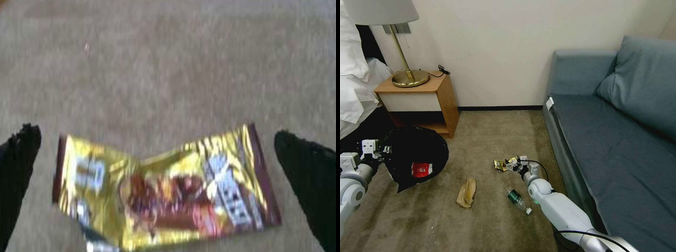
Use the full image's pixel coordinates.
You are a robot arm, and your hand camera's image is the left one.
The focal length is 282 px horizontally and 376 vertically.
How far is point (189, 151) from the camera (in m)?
0.279
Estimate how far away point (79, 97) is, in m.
0.391
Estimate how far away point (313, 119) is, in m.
0.292
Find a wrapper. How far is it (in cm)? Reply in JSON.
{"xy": [161, 195], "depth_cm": 27.0}
